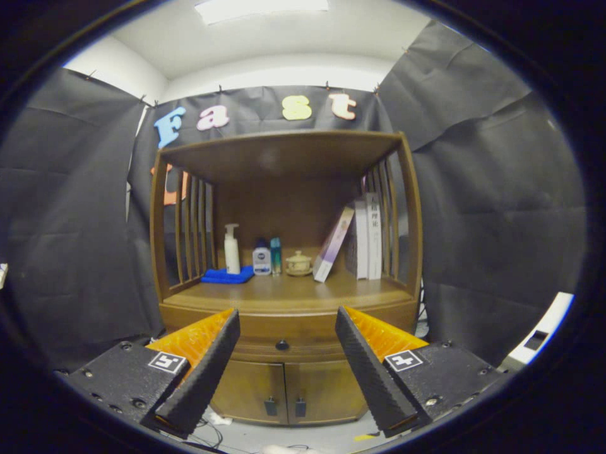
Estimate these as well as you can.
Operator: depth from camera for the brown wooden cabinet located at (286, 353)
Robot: 327 mm
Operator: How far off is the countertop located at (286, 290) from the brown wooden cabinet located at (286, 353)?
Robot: 191 mm
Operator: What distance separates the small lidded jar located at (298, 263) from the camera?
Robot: 628 mm
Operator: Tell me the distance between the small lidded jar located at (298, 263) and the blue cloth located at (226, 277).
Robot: 229 mm
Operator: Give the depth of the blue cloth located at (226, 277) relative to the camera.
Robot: 549 mm
